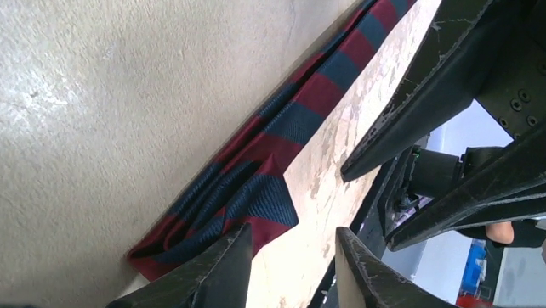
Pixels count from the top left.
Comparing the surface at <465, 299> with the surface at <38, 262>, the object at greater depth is the surface at <465, 299>.
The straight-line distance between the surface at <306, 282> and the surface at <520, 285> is three hundred two centimetres.
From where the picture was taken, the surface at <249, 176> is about seventeen centimetres away.
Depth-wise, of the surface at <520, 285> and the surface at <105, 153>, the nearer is the surface at <105, 153>.
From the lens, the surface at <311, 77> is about twenty centimetres away.
